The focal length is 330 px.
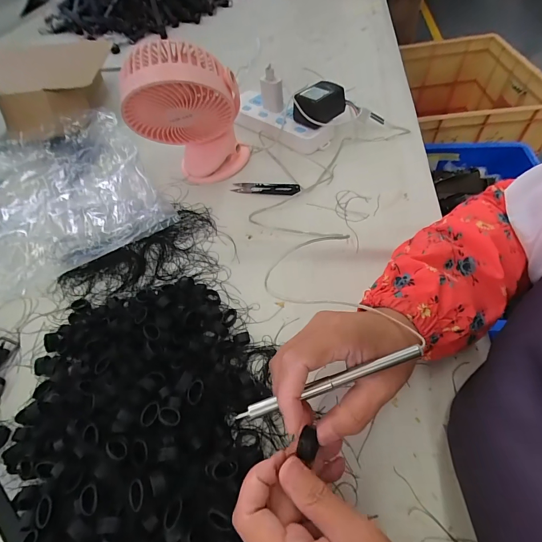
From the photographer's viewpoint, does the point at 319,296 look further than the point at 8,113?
No

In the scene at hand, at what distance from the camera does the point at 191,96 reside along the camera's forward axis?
373 millimetres

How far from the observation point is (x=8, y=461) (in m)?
0.289

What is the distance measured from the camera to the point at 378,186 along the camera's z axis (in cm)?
45.0

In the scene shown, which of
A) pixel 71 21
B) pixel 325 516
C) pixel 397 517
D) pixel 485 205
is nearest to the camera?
pixel 325 516

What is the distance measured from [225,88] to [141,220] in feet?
0.630

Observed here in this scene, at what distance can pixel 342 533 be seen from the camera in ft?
0.605

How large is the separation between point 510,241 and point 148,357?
1.150ft

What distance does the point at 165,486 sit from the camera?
0.773 ft

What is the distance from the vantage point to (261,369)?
325mm

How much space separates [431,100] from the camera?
151.7cm

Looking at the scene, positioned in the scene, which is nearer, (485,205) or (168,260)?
(485,205)

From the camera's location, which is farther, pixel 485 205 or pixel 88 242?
pixel 88 242

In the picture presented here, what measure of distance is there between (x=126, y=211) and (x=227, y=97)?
0.651 feet

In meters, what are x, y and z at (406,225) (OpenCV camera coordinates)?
(0.170, -0.057, 0.409)

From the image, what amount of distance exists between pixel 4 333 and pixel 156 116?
309 millimetres

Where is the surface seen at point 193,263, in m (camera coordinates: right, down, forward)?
(-0.097, -0.010, 0.405)

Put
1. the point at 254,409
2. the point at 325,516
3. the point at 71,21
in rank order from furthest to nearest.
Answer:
the point at 71,21
the point at 254,409
the point at 325,516

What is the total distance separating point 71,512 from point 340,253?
0.338 m

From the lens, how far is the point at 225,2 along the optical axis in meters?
0.926

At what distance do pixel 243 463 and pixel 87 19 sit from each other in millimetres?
1095

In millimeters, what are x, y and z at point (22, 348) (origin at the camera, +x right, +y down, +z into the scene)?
(-275, 86, 361)

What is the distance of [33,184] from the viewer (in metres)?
0.498
